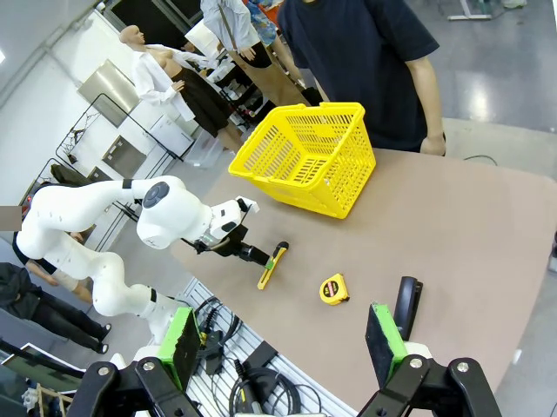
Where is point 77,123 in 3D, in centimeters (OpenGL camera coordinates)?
(-276.2, 124.9, -359.8)

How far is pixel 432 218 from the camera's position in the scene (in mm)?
634

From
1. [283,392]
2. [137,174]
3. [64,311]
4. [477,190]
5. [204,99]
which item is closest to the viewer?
[477,190]

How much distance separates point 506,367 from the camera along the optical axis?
0.383 m

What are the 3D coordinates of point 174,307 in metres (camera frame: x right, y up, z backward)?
(-0.387, -0.348, -1.093)

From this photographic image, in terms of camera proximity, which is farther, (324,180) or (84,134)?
(84,134)

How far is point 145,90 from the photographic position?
2159 mm

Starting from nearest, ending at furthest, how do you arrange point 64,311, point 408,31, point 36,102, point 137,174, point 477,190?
point 477,190
point 408,31
point 64,311
point 36,102
point 137,174

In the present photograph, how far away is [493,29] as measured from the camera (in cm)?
211.1

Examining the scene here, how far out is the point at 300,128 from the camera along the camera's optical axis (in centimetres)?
91.8

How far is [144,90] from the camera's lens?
215.8cm

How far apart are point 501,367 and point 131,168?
467.0cm

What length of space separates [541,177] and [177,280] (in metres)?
2.722

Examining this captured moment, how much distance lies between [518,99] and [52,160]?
5116 millimetres

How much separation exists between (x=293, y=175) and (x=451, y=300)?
0.620m

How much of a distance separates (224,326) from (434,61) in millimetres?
2716

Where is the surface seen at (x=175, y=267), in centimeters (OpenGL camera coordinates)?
(-96.7, -49.4, -281.6)

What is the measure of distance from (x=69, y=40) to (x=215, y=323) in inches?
174.26

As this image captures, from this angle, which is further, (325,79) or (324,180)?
(325,79)

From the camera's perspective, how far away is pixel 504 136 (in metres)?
1.584

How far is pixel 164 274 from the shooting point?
2.864 m

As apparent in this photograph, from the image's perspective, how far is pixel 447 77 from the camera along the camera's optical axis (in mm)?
2158

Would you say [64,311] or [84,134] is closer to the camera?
[64,311]
